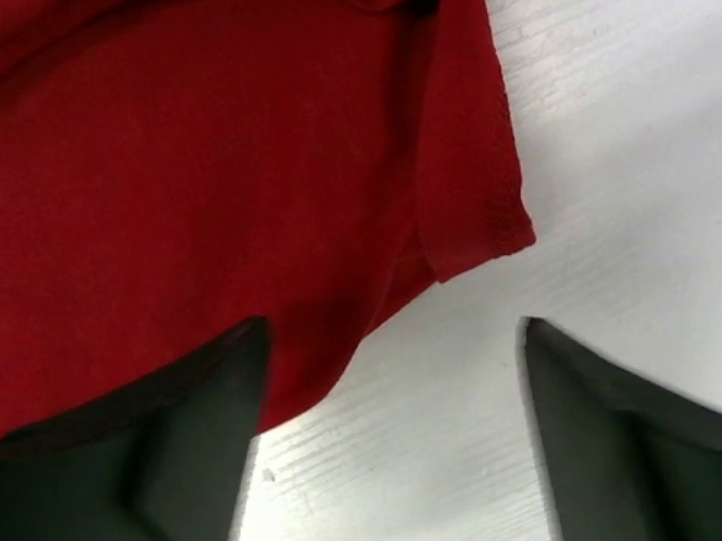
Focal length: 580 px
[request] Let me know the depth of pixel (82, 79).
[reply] 151 mm
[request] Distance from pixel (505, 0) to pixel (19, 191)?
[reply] 142 mm
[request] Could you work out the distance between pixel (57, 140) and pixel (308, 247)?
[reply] 72 mm
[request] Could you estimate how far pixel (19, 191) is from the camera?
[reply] 158 mm
